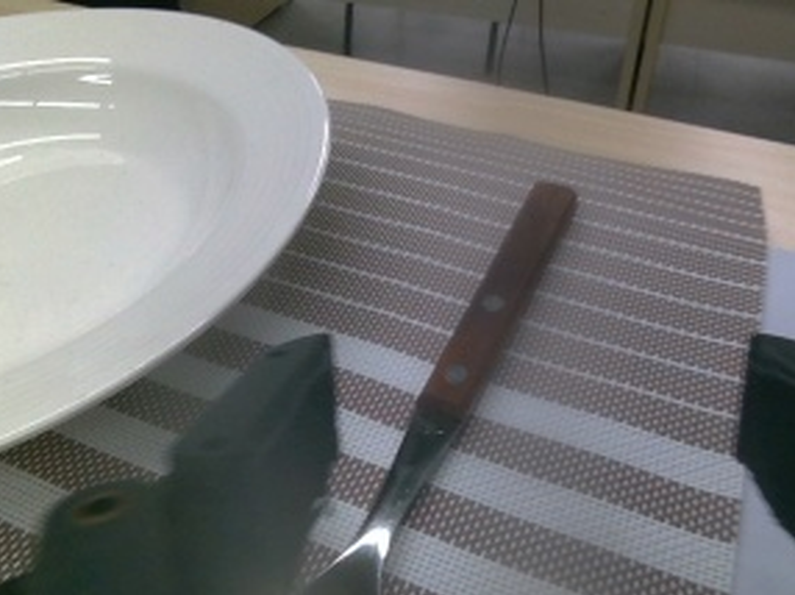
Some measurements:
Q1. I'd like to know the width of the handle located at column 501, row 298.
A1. 1.4 cm

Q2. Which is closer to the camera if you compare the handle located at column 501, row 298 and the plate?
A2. The handle

